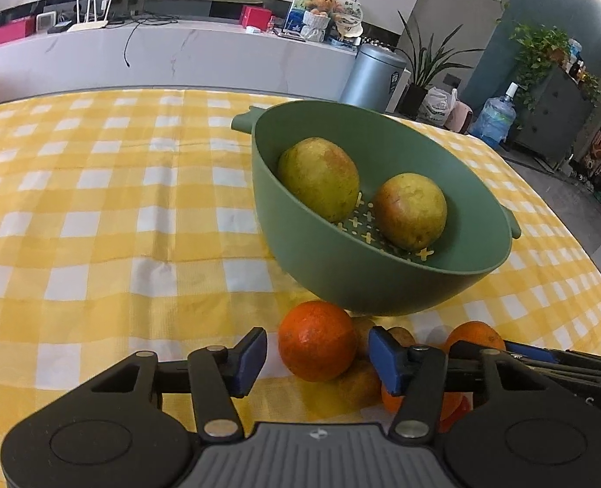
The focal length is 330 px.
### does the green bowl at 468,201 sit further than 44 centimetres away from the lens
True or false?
false

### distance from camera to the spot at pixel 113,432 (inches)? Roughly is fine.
2 inches from the camera.

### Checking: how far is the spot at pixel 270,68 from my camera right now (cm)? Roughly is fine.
About 146 centimetres from the camera.

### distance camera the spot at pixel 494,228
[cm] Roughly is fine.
Approximately 21 centimetres.

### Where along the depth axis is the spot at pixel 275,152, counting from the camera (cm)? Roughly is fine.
The camera is 24 centimetres from the spot at pixel 275,152.

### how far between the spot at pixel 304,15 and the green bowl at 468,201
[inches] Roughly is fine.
66 inches

